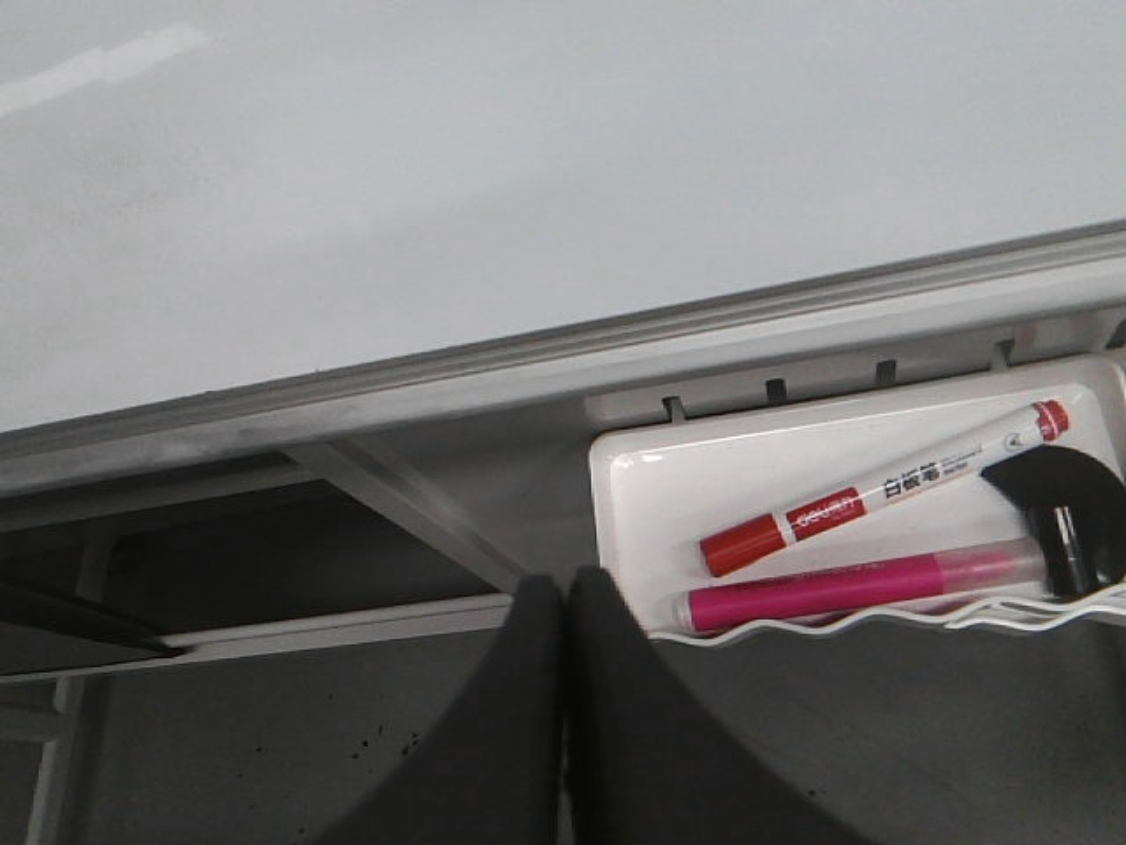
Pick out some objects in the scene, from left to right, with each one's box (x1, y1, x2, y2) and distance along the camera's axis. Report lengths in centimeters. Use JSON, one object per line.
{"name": "white plastic tray", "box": [589, 356, 1126, 646], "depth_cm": 35.5}
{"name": "pink marker", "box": [674, 537, 1047, 632], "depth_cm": 31.2}
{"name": "pink marker", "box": [698, 400, 1070, 577], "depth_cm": 34.0}
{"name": "black plastic object", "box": [982, 445, 1126, 597], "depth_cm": 31.4}

